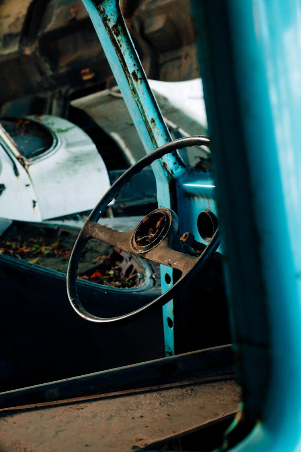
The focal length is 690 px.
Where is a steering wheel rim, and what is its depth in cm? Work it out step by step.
Pixel: (95, 219)
Opposite edges: (90, 320), (186, 137)
Apparent size = √((186 − 90)² + (320 − 137)²) = 207 px
Physical size ≈ 41.6 cm
Depth = focal length × physical size ÷ apparent size = 690 × 41.6 ÷ 207 = 138.7 cm
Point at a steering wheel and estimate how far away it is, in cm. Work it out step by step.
Pixel: (141, 238)
Opposite edges: (91, 320), (202, 137)
Apparent size = √((202 − 91)² + (320 − 137)²) = 214 px
Physical size ≈ 41.1 cm
Depth = focal length × physical size ÷ apparent size = 690 × 41.1 ÷ 214 = 132.5 cm
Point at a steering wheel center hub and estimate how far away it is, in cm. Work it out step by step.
Pixel: (151, 230)
Opposite edges: (135, 250), (169, 210)
Apparent size = √((169 − 135)² + (250 − 210)²) = 52 px
Physical size ≈ 10.1 cm
Depth = focal length × physical size ÷ apparent size = 690 × 10.1 ÷ 52 = 134.0 cm
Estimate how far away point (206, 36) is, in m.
0.757
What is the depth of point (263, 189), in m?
0.765
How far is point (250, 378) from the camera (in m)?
0.789
